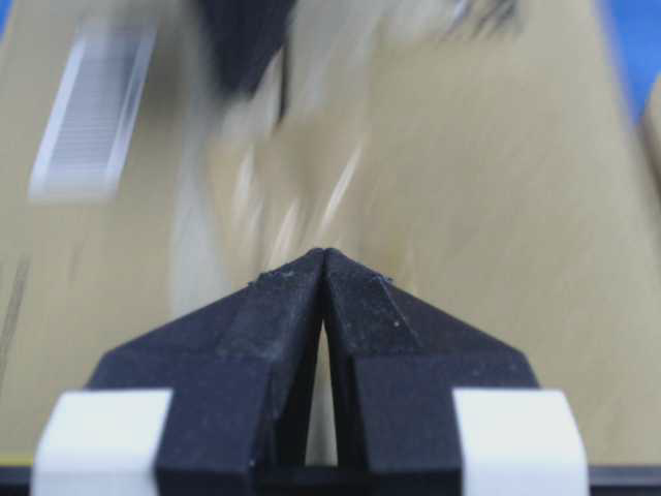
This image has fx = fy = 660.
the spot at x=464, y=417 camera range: 6 centimetres
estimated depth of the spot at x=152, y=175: 19 centimetres
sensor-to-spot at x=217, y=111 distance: 20 centimetres
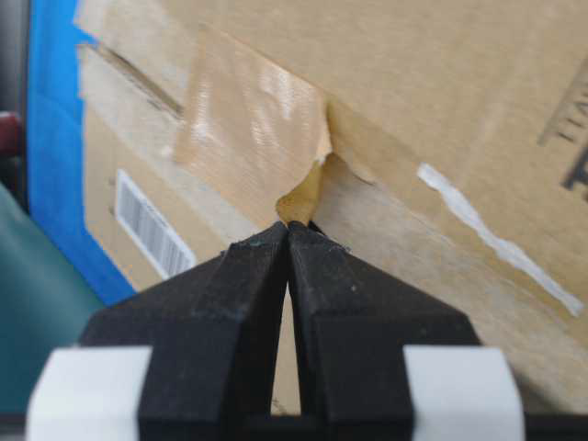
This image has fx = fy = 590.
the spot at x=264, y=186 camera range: 17 centimetres
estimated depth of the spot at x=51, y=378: 6 centimetres
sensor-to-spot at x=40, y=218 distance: 60 centimetres
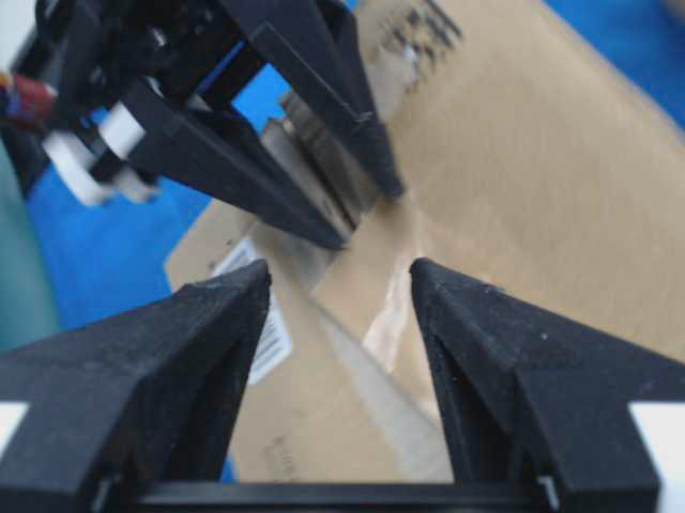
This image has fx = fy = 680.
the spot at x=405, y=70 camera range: 25 centimetres
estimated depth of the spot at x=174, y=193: 51 centimetres
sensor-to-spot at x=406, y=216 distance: 24 centimetres
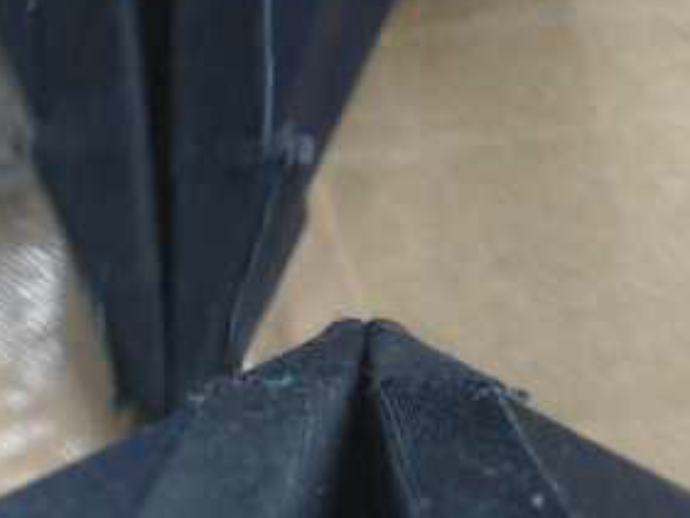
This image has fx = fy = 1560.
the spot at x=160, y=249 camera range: 12 centimetres
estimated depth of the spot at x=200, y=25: 12 centimetres
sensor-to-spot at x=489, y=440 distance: 10 centimetres
